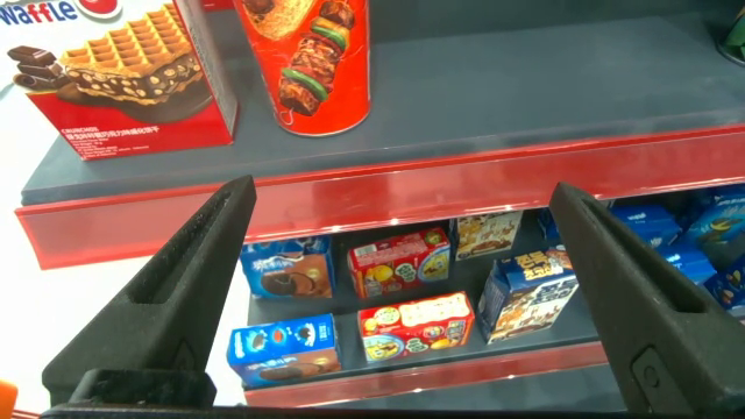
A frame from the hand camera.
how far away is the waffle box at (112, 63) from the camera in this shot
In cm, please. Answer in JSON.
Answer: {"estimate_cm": 17.9}
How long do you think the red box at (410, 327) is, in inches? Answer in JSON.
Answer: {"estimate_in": 5.4}
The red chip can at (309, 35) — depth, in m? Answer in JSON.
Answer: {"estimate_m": 0.181}
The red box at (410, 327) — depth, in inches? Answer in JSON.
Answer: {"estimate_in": 17.9}
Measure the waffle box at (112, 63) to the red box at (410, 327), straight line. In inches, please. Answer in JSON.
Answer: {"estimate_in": 15.2}
